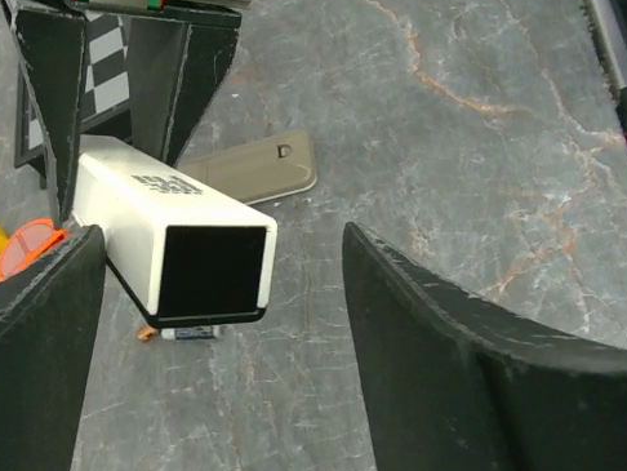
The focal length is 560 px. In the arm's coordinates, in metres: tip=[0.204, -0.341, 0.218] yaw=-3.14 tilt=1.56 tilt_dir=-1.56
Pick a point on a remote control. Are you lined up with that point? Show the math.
Remote control: pixel (257, 167)
Spot straight below the gripper: (223, 237)
Offset right in the image ~ -0.058 m, after correcting for the viewing angle (in raw pixels, the point is right of the landing spot)
Offset up in the image ~ 0.171 m
Image right, in the arm's axes = (cos(yaw), sin(yaw)) = (cos(-3.14), sin(-3.14)) = (-1.000, -0.002)
Image up, in the arm's axes = (-sin(yaw), cos(yaw)) = (0.002, -1.000)
Move = offset right * image right + offset up * image up = -0.058 * (-1.000, -0.002) + 0.171 * (0.002, -1.000) = (0.058, -0.171) m
Goal = tip + move = (0.204, -0.341) + (0.058, -0.171) = (0.262, -0.512) m
Distance to move = sqrt(0.058**2 + (-0.171)**2) = 0.181 m
Lined up (within 0.02 m)? 0.181 >= 0.02, so no
